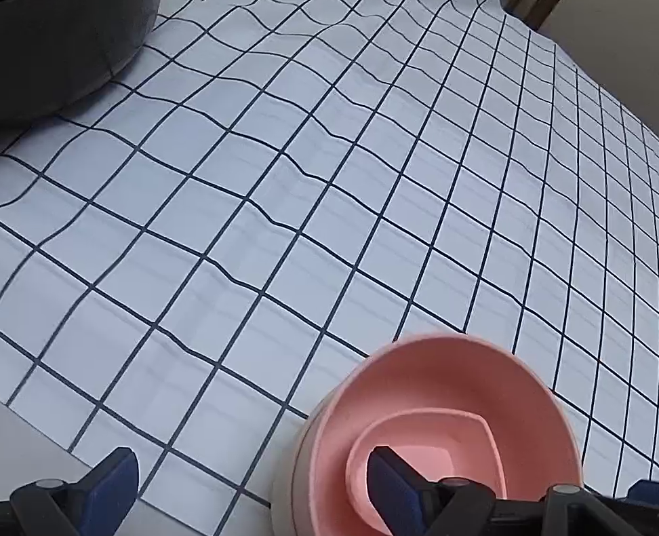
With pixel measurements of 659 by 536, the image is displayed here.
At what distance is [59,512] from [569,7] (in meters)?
1.384

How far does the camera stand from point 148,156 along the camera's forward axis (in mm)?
294

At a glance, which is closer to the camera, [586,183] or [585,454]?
[585,454]

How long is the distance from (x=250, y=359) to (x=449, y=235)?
0.168 meters

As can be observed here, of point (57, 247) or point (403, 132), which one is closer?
point (57, 247)

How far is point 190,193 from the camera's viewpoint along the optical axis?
0.949 feet

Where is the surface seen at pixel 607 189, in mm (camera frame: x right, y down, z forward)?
(285, -87, 459)

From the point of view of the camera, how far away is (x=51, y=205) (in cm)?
25.7

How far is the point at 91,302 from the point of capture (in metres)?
0.234

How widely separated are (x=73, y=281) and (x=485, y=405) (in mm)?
204

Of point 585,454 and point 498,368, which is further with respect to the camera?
point 585,454

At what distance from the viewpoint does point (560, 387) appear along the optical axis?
1.018ft

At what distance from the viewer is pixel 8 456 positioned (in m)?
0.186

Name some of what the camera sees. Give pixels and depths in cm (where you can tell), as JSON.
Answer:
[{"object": "round pink bowl", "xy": [449, 393], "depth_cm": 18.7}, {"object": "small heart-shaped pink dish", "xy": [443, 447], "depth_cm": 18.7}, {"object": "cream bowl", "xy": [287, 515]}]

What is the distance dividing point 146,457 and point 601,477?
28.7 cm

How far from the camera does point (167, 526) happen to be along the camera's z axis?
0.195 metres

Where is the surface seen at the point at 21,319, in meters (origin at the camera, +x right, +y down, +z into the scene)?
(-0.152, 0.022, 0.218)

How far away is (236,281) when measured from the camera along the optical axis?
26.9cm
